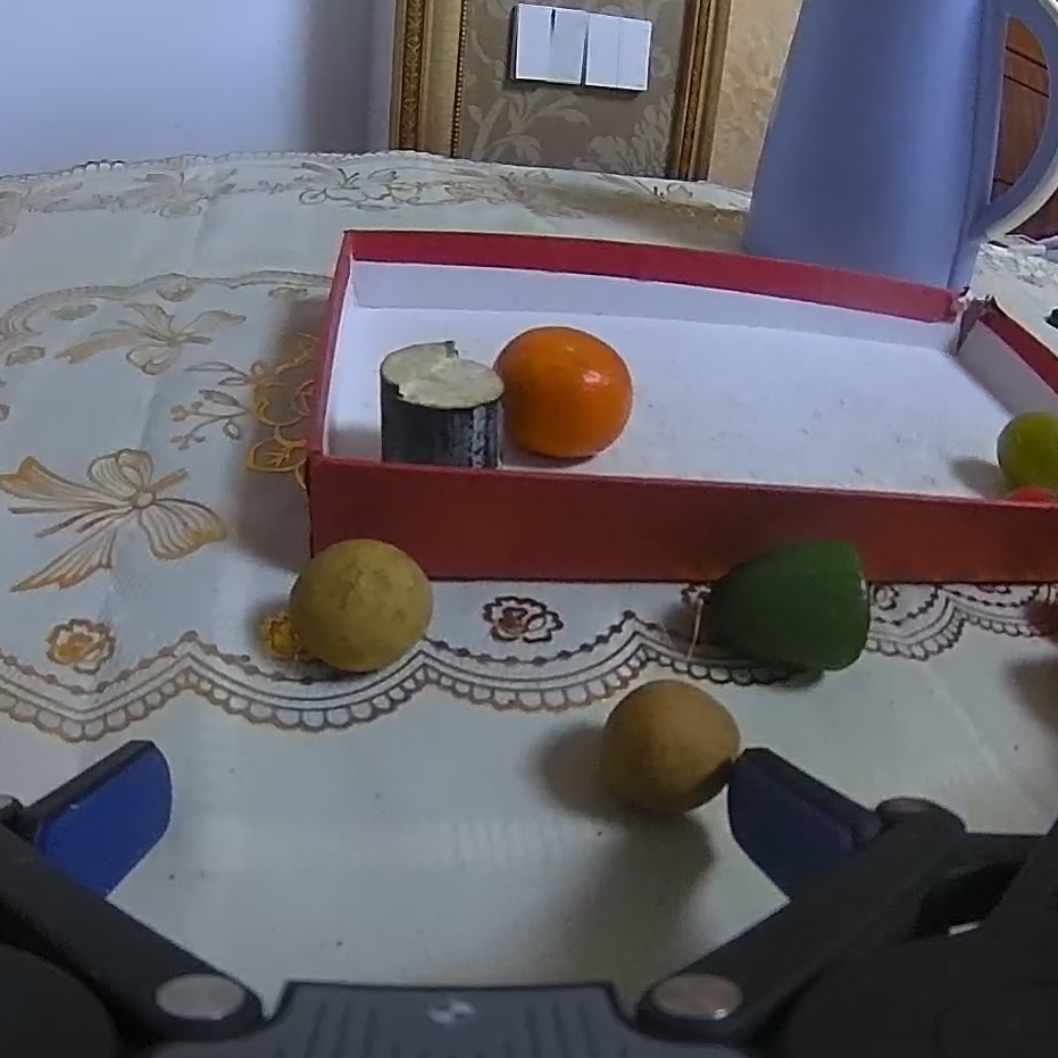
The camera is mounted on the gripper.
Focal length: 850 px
To be horizontally centred in the wrist-camera photo, does the red box located at <702, 524> need to move right or left? Return JSON. Answer: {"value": "left"}
Pick the yellow fruit located at <361, 604> as your reference: is the red box located at <702, 524> to the left or to the right in the frame? Return JSON. Answer: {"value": "right"}
If the robot picked up the tan round fruit located at <668, 746>, which horizontal direction would it need to carry it to reach the yellow fruit located at <361, 604>? Return JSON. Answer: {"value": "left"}
Is the yellow fruit located at <361, 604> too wide to grasp if the fingers open to 6 cm? Return JSON. Answer: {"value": false}
